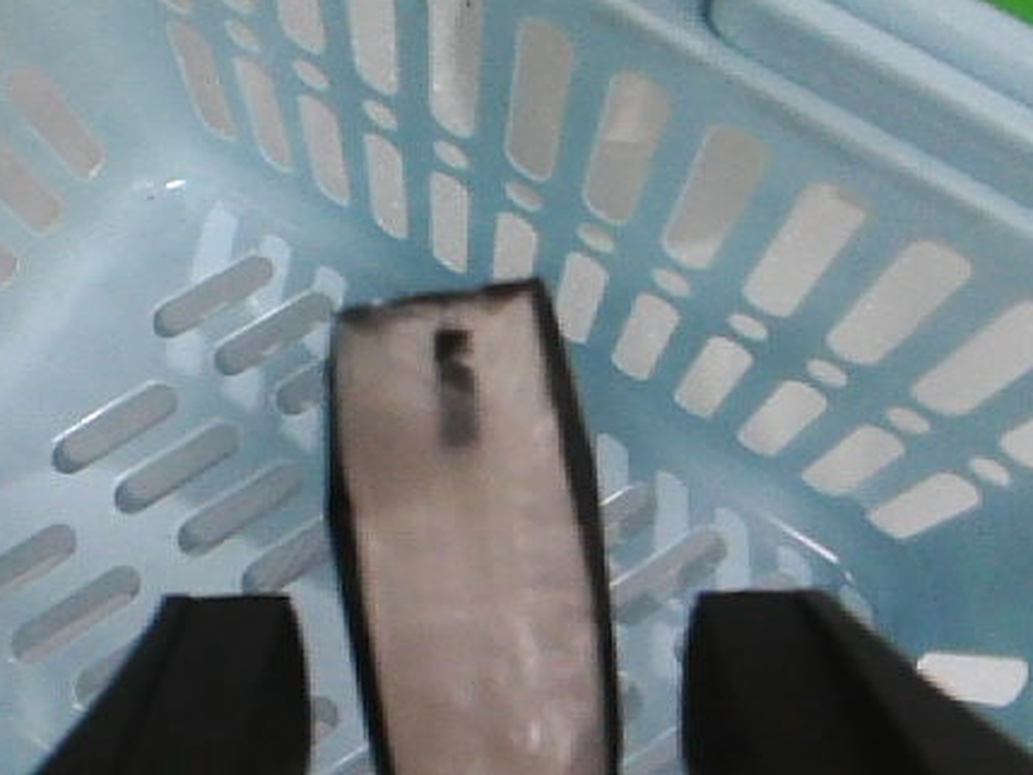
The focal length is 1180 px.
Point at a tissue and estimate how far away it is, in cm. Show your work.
Pixel: (468, 586)
Edges: (339, 590), (606, 551)
Span in the image = sqrt((606 - 339)^2 + (590 - 551)^2) = 270 px
Physical span ≈ 2.8 cm
Distance = focal length * physical span / span in the image = 1180 * 2.8 / 270 = 12.2 cm
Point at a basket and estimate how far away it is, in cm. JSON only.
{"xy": [20, 294], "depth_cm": 33.4}
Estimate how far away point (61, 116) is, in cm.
30.6
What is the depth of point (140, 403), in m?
0.341
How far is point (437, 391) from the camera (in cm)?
12.6
